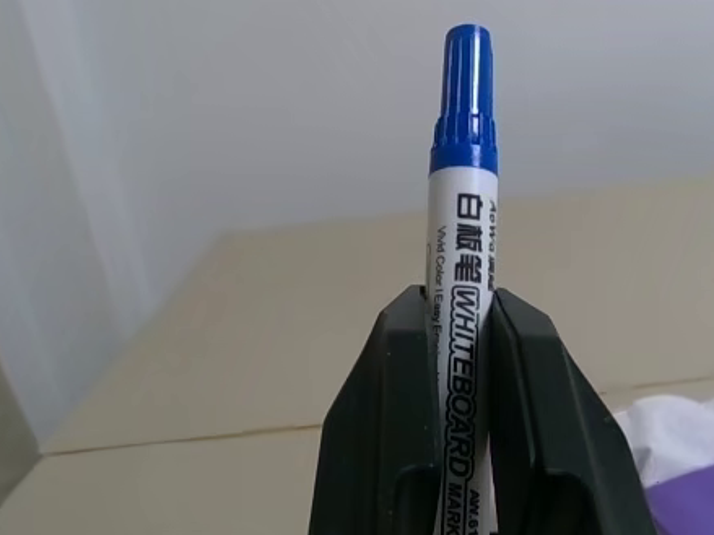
Q: Range to the marker at 461,293 (cm)? Number only.
A: 11.8
Q: Distance of the spot at pixel 272,178 from the lens (cm)? Number only.
A: 93.7
Q: Would you say the spot at pixel 236,352 sits under 90 centimetres away from the camera? True or false?
A: true
